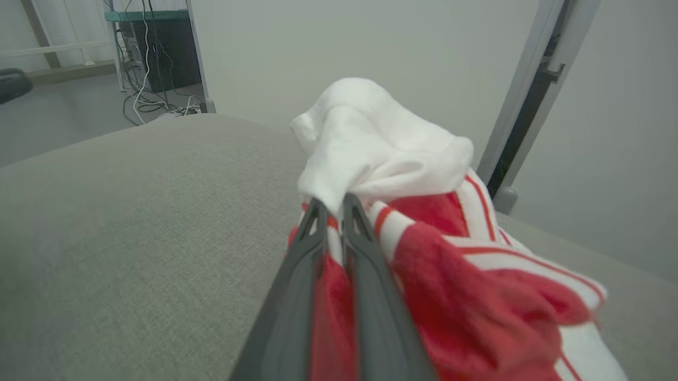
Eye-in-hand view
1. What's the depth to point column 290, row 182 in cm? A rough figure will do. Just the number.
31
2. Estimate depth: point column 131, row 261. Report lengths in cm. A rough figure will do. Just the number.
21
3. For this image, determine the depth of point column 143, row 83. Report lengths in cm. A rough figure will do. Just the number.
179
